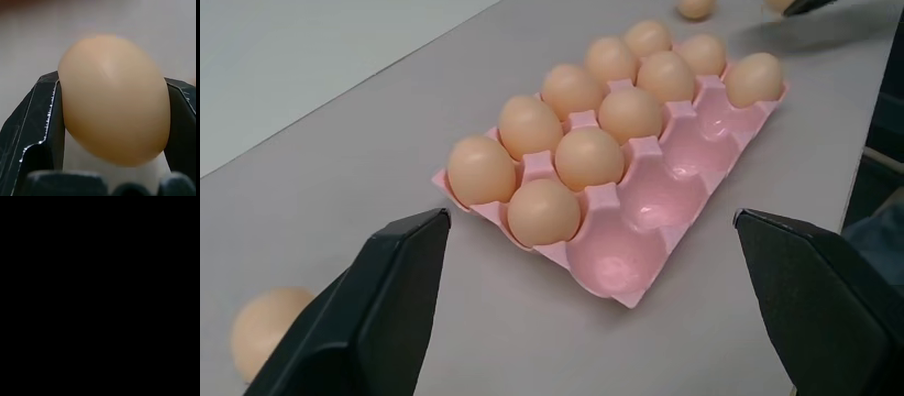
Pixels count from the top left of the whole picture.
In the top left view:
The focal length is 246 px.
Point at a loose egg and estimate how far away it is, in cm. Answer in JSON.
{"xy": [113, 99], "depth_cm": 7.2}
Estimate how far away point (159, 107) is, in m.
0.07
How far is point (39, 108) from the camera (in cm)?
6.7
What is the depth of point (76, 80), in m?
0.08
